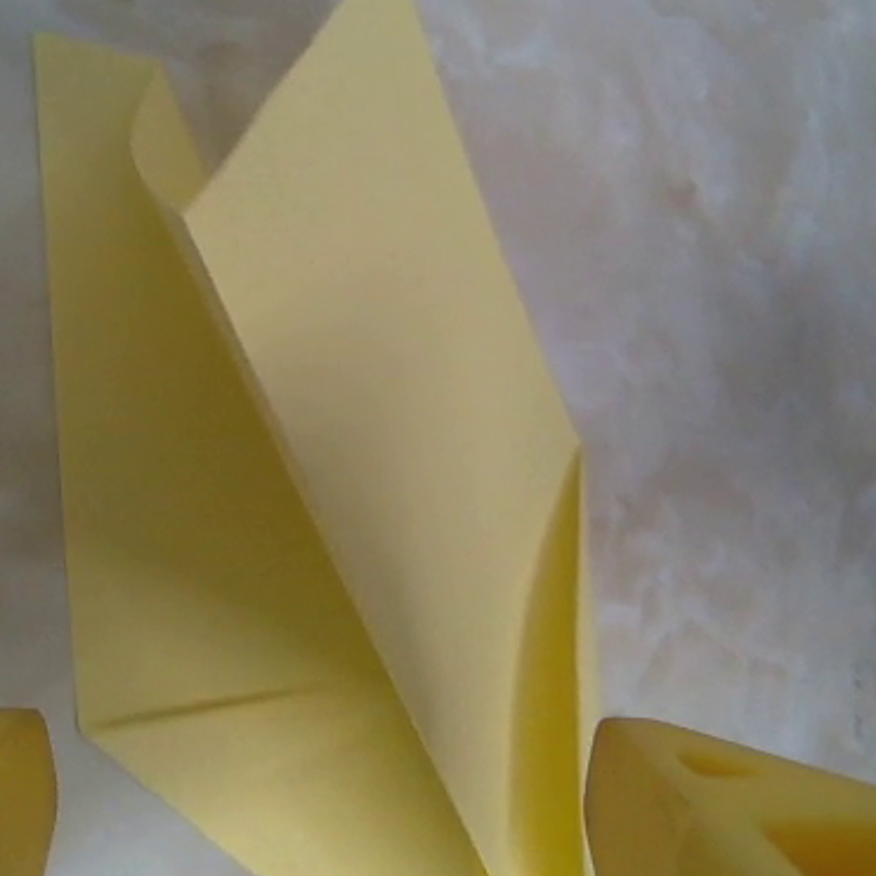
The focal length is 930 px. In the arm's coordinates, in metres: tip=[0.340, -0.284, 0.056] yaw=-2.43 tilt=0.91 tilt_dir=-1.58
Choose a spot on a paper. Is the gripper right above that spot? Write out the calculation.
Paper: pixel (258, 622)
Spot straight below the gripper: (128, 720)
Error right in the image ~ 0.020 m
Error up in the image ~ 0.012 m
Image right, in the arm's axes = (cos(yaw), sin(yaw)) = (cos(-2.43), sin(-2.43)) = (-0.757, -0.653)
Image up, in the arm's axes = (-sin(yaw), cos(yaw)) = (0.653, -0.757)
Move = error right * image right + error up * image up = 0.020 * (-0.757, -0.653) + 0.012 * (0.653, -0.757) = (-0.007, -0.022) m
Target = tip + move = (0.340, -0.284) + (-0.007, -0.022) = (0.333, -0.306) m
Length of the move = sqrt((-0.007)**2 + (-0.022)**2) = 0.023 m
Lined up (within 0.02 m)? 0.023 >= 0.02, so no
